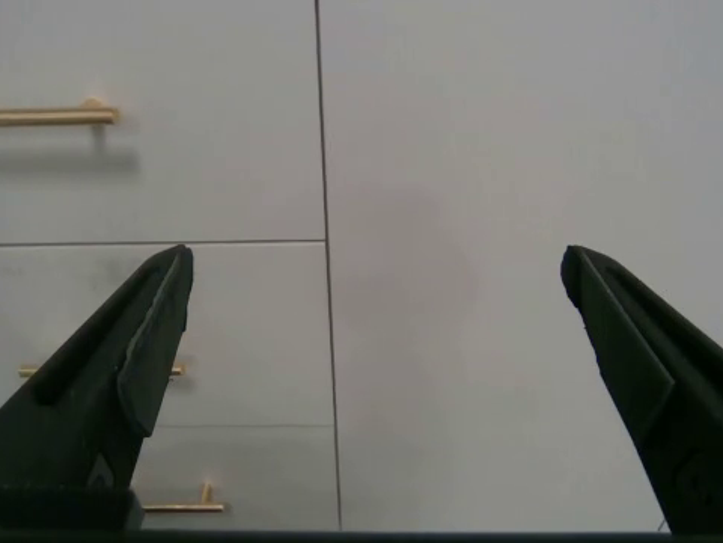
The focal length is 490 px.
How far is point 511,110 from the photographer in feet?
1.121

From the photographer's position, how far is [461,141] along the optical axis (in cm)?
35.3

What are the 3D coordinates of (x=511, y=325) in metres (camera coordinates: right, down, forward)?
(0.137, 0.049, 0.456)

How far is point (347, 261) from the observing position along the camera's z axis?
408 mm

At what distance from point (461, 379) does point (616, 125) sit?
0.883 feet

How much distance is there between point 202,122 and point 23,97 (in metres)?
0.120

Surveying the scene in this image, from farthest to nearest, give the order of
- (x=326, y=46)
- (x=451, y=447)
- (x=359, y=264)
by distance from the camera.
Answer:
(x=451, y=447) → (x=359, y=264) → (x=326, y=46)

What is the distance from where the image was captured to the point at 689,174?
1.232 feet

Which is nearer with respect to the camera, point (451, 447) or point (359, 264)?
point (359, 264)

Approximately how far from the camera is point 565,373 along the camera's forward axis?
1.634ft

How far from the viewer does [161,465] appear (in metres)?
0.576

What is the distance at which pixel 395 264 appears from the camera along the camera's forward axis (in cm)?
41.2

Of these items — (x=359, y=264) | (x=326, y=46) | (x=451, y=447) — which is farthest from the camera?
(x=451, y=447)

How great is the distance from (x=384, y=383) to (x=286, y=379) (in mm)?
98

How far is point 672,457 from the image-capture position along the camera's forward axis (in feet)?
0.288

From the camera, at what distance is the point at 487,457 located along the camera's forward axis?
0.582m

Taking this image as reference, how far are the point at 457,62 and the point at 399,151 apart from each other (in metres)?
0.069

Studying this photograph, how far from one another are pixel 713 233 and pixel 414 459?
0.377 meters

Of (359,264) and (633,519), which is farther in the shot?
(633,519)

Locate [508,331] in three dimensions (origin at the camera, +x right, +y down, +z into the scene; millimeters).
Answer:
(136, 55, 460)

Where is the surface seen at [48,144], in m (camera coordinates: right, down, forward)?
(-0.222, -0.091, 0.340)

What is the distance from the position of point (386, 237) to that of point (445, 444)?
28.8 cm
